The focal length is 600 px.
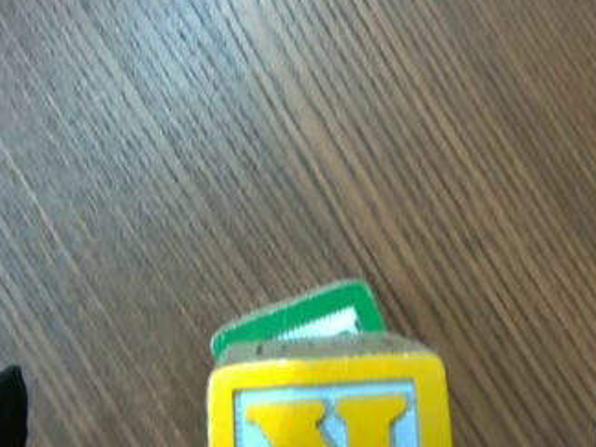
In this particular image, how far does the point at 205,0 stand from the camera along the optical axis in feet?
0.464

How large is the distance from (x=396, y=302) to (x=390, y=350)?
0.056m

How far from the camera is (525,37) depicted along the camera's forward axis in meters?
0.144

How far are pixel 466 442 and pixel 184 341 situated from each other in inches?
2.62

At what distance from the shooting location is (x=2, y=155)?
0.136 m

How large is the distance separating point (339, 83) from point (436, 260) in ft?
0.156

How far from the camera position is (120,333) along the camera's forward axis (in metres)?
0.134

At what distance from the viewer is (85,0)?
14.0 centimetres

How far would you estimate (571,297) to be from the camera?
139 mm

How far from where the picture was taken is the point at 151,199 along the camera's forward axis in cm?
13.7

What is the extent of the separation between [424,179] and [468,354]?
41 mm

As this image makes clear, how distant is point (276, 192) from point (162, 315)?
37mm

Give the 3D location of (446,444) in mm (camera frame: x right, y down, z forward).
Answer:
(19, 28, 78)

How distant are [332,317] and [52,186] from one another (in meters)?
0.072

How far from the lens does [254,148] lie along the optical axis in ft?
0.455

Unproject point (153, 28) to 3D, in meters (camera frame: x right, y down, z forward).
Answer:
(-0.034, -0.046, 0.140)

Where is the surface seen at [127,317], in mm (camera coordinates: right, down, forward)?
(-37, 21, 134)

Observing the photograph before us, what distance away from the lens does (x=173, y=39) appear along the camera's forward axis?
14.0 cm
